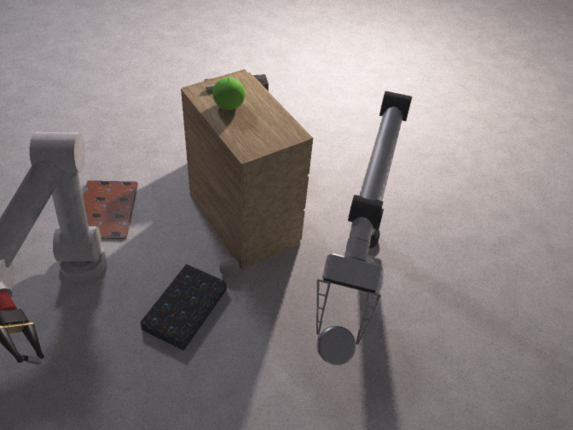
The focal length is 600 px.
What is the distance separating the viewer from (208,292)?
162.2cm

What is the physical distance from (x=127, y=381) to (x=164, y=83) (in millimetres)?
1247

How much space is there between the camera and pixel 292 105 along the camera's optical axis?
2267 mm

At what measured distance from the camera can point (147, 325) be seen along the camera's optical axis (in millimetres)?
1541

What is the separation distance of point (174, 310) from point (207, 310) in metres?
0.087

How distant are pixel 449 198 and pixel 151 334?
3.416ft

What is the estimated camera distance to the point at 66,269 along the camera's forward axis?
5.419 ft

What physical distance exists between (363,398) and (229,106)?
799 millimetres

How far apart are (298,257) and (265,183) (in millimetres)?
331

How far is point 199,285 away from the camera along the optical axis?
1.635 meters

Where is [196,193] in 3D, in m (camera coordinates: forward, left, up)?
(1.843, 0.275, 0.067)

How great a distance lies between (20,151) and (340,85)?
1196 millimetres

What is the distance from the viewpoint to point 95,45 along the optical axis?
8.094 ft

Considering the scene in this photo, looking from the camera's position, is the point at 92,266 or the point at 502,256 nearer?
the point at 92,266

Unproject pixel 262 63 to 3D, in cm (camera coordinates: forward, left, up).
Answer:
(244.6, 9.9, 61.4)

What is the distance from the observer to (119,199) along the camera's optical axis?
6.142 feet

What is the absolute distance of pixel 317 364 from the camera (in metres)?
1.537

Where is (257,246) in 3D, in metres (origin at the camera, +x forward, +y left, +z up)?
(1.689, 0.083, -0.087)

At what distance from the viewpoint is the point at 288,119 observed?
1554mm
